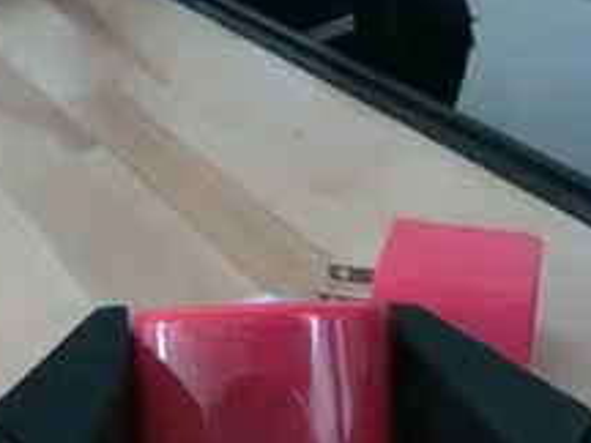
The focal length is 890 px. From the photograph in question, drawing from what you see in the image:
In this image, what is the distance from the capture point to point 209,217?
30.4 cm

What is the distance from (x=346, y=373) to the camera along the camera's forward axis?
0.285 feet

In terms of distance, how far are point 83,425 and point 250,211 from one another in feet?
0.763

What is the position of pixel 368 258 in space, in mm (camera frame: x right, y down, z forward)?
(21, 11, 280)

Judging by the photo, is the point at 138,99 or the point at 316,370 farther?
the point at 138,99

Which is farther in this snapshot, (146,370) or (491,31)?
(491,31)

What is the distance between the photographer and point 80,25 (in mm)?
450

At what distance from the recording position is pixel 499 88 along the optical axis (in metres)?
2.040

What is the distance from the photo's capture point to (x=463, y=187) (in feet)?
1.008

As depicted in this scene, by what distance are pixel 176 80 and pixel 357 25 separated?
311mm

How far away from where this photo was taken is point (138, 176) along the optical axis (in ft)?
1.072

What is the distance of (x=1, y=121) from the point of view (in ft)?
1.220

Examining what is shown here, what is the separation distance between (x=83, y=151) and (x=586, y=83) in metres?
1.850

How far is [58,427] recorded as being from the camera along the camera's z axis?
0.233ft

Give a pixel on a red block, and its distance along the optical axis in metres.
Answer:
(458,285), 0.218 metres

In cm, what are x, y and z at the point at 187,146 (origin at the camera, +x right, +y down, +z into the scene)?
(-4.3, -2.9, 34.3)

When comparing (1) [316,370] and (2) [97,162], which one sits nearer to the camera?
(1) [316,370]

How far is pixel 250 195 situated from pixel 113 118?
0.087 m
